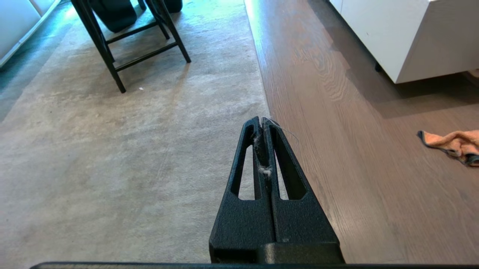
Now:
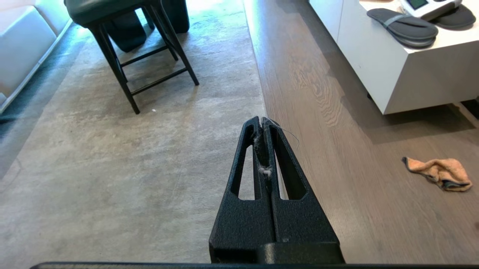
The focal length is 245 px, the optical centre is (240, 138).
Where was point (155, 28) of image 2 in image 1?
[146, 8]
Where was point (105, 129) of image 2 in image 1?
[88, 109]
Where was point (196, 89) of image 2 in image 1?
[188, 66]
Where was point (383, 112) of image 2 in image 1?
[395, 81]
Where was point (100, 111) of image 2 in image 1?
[83, 91]
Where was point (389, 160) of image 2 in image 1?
[402, 134]
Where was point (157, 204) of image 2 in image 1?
[140, 186]
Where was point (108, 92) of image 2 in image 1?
[93, 72]
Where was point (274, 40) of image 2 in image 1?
[272, 17]
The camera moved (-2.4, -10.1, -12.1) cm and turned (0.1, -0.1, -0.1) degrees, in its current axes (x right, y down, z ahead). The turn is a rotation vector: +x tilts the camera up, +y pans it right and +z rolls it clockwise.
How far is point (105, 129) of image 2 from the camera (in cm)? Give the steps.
In image 1: (88, 109)
Lens distortion: small
With the camera's turn undone = (88, 109) rotated by (-0.1, 0.1, 0.1) degrees = (89, 109)
Parallax in y = 109 - 129 = -20 px
Pixels from centre = 109 - 138 = -29 px
Depth = (focal length * move down - pixels from centre * move ahead) / parallax = (245 * (-10.1) - (-29) * (-12.1)) / (-20) = (-2474.5 - 350.9) / (-20) = -2825.4 / (-20) = 141.3 cm
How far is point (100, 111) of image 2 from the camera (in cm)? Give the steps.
In image 1: (83, 91)
Lens distortion: small
With the camera's turn undone = (83, 91) rotated by (-0.1, 0.1, 0.1) degrees = (84, 91)
Parallax in y = 91 - 111 = -20 px
Pixels from centre = 91 - 138 = -47 px
Depth = (focal length * move down - pixels from centre * move ahead) / parallax = (245 * (-10.1) - (-47) * (-12.1)) / (-20) = (-2474.5 - 568.7) / (-20) = -3043.2 / (-20) = 152.2 cm
